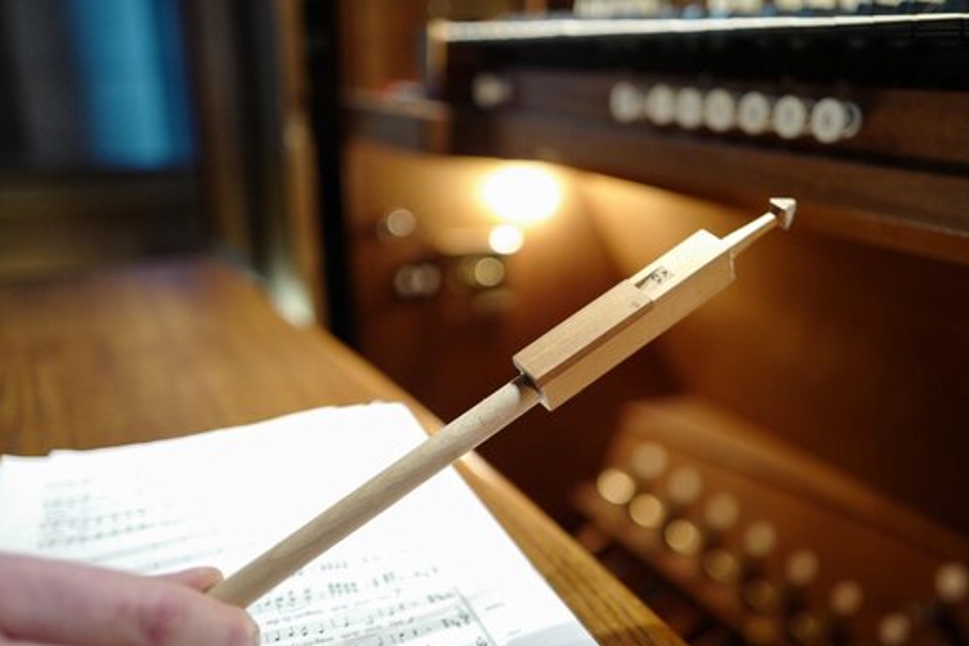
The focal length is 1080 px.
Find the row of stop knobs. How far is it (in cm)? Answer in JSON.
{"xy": [791, 580], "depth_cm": 92.4}
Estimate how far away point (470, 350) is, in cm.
123.2
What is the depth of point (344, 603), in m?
0.51
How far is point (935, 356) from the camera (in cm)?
86.3
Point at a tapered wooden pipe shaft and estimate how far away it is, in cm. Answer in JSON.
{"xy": [379, 494], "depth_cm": 43.3}
